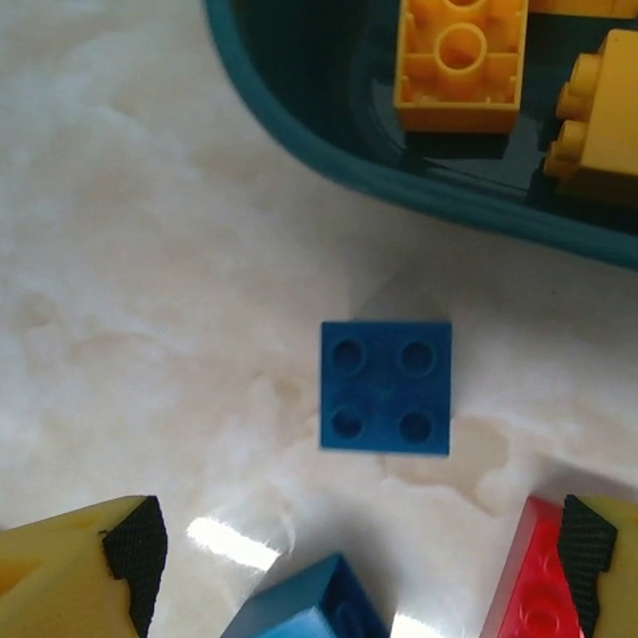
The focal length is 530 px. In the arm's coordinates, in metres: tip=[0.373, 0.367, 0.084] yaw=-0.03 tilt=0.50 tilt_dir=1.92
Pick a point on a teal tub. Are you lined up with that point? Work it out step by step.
Teal tub: at (467, 200)
Going straight down, the gripper lands at: (405, 440)
Offset right in the picture: about 0.018 m
Offset up in the picture: about 0.057 m
Picture right, in the arm's axes = (cos(yaw), sin(yaw)) = (cos(-0.03), sin(-0.03)) = (1.000, -0.030)
Picture up, in the arm's axes = (-sin(yaw), cos(yaw)) = (0.030, 1.000)
Move = offset right * picture right + offset up * picture up = 0.018 * (1.000, -0.030) + 0.057 * (0.030, 1.000) = (0.020, 0.056) m
New position = tip + move = (0.373, 0.367) + (0.020, 0.056) = (0.393, 0.423) m
Length of the move = sqrt(0.020^2 + 0.056^2) = 0.059 m
Lined up (within 0.02 m)? 0.059 >= 0.02, so no
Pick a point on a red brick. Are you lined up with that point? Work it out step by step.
Red brick: at (533, 585)
Going straight down, the gripper lands at: (405, 440)
Offset right in the picture: about 0.036 m
Offset up in the picture: about -0.034 m
Picture right, in the arm's axes = (cos(yaw), sin(yaw)) = (cos(-0.03), sin(-0.03)) = (1.000, -0.030)
Picture up, in the arm's axes = (-sin(yaw), cos(yaw)) = (0.030, 1.000)
Move = offset right * picture right + offset up * picture up = 0.036 * (1.000, -0.030) + (-0.034) * (0.030, 1.000) = (0.035, -0.035) m
New position = tip + move = (0.373, 0.367) + (0.035, -0.035) = (0.408, 0.332) m
Length of the move = sqrt(0.035^2 + (-0.035)^2) = 0.049 m
Lined up (within 0.02 m)? 0.049 >= 0.02, so no
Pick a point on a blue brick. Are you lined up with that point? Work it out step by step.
Blue brick: at (387, 387)
Going straight down, the gripper lands at: (405, 440)
Offset right in the picture: about 0.000 m
Offset up in the picture: about 0.020 m
Picture right, in the arm's axes = (cos(yaw), sin(yaw)) = (cos(-0.03), sin(-0.03)) = (1.000, -0.030)
Picture up, in the arm's axes = (-sin(yaw), cos(yaw)) = (0.030, 1.000)
Move = offset right * picture right + offset up * picture up = 0.000 * (1.000, -0.030) + 0.020 * (0.030, 1.000) = (0.001, 0.020) m
New position = tip + move = (0.373, 0.367) + (0.001, 0.020) = (0.374, 0.387) m
Length of the move = sqrt(0.001^2 + 0.020^2) = 0.02002 m
Lined up (within 0.02 m)? 0.02002 >= 0.02, so no
